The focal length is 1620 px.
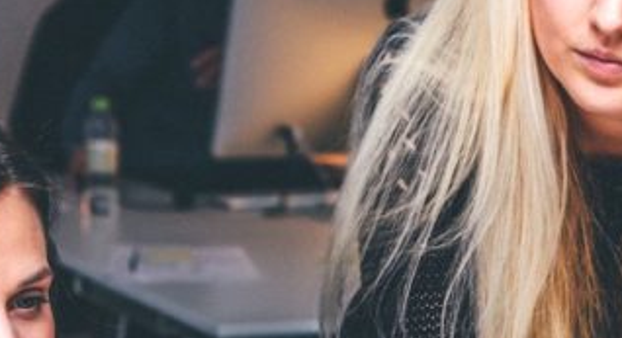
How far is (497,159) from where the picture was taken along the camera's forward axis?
48.7 inches

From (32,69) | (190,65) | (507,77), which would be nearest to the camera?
(507,77)

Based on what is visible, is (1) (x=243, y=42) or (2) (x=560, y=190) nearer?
(2) (x=560, y=190)

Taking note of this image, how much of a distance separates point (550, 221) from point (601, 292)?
95 mm

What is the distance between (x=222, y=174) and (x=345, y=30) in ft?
2.04

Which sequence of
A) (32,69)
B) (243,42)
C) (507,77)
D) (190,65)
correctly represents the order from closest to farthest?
(507,77), (243,42), (190,65), (32,69)

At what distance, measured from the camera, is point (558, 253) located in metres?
1.26

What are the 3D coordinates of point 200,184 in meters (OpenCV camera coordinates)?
(-0.23, 0.03, 3.43)

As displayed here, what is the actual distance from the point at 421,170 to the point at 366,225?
0.10 meters

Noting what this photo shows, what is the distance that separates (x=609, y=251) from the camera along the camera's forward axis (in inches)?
51.5

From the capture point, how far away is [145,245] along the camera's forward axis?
2855 mm

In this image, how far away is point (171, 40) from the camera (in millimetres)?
3578

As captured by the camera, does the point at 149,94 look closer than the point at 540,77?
No

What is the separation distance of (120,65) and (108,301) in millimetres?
939

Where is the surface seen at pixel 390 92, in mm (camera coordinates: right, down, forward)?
(64, -62, 1317)

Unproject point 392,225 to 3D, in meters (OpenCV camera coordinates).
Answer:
(0.07, 0.05, 1.33)

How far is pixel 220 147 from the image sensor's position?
2.98 meters

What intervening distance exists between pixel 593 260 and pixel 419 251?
14 cm

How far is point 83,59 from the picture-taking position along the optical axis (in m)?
4.08

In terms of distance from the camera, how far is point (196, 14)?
11.5ft

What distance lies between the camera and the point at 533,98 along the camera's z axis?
122 centimetres

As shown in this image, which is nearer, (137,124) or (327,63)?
(327,63)

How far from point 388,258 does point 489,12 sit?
217 mm
